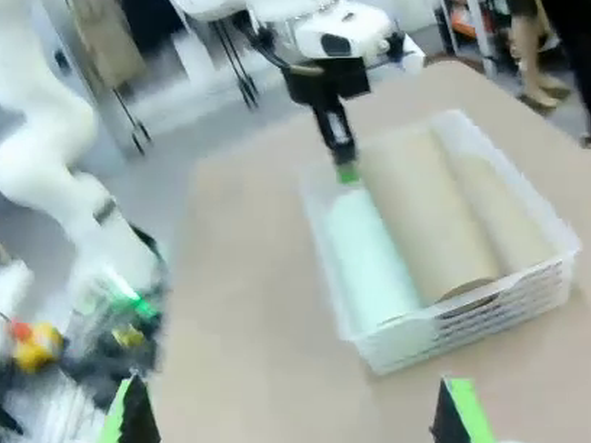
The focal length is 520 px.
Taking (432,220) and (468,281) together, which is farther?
(432,220)

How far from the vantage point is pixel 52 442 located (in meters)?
0.756

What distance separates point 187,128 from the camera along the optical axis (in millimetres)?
4214

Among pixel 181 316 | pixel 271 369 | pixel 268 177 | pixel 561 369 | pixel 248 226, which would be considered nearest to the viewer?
pixel 561 369

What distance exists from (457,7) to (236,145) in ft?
8.566

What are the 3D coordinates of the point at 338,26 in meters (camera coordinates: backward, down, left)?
(-0.473, -0.183, -0.040)

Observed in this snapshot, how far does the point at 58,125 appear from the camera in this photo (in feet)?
2.762

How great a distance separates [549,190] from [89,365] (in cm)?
76.9

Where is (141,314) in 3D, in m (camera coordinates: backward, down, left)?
(-0.922, 0.169, 0.280)

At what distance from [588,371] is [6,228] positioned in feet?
15.839

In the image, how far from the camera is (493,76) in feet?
9.574

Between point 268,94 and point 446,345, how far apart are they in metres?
3.835

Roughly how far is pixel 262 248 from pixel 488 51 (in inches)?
104.78

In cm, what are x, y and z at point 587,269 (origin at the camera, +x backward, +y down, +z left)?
(-45.6, 4.5, -28.2)

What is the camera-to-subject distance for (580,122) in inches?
88.24

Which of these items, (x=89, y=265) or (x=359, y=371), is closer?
(x=359, y=371)

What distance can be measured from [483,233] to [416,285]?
0.076 m

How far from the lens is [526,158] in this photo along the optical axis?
643 mm

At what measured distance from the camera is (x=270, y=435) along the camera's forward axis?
45.2 cm

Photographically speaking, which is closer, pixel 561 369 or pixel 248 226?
pixel 561 369

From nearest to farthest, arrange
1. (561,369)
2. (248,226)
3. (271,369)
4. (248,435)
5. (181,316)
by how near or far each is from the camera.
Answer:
(561,369), (248,435), (271,369), (181,316), (248,226)

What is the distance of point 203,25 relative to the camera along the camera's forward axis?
12.531 ft

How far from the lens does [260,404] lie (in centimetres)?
48.7
